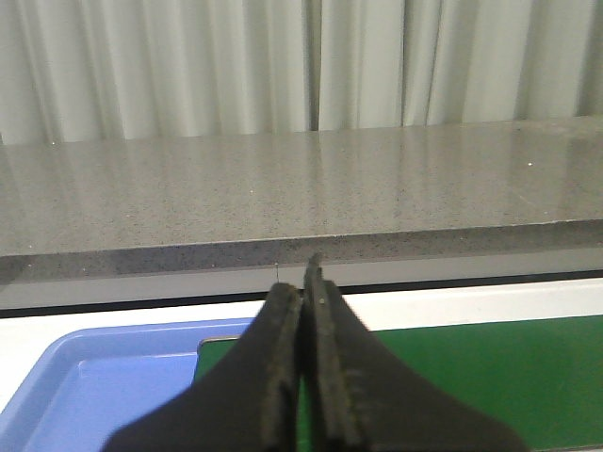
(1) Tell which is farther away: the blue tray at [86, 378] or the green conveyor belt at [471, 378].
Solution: blue tray
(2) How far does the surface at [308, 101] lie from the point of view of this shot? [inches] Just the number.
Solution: 47.1
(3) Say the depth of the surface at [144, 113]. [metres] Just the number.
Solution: 1.209
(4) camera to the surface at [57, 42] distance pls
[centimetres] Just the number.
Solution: 109.4
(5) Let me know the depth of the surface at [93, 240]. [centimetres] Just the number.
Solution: 63.4
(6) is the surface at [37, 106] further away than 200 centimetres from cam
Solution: Nope
